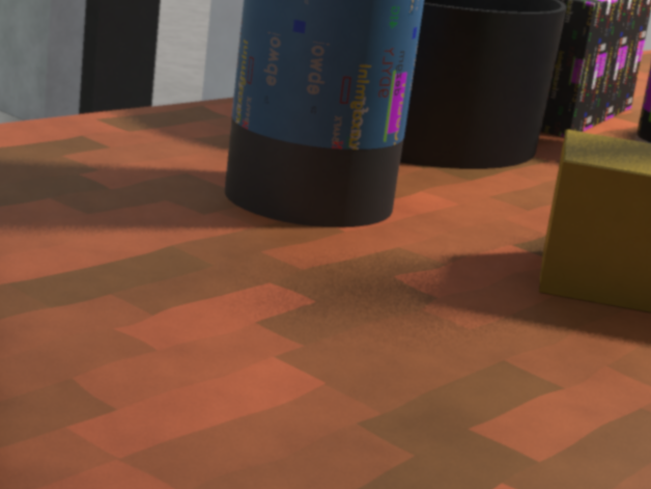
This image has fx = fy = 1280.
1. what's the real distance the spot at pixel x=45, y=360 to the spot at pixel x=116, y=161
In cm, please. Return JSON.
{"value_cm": 25.6}
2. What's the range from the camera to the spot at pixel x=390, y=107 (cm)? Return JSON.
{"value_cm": 62.3}
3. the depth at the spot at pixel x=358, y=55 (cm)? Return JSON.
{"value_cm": 60.2}
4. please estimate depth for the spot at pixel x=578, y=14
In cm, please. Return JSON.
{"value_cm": 85.4}
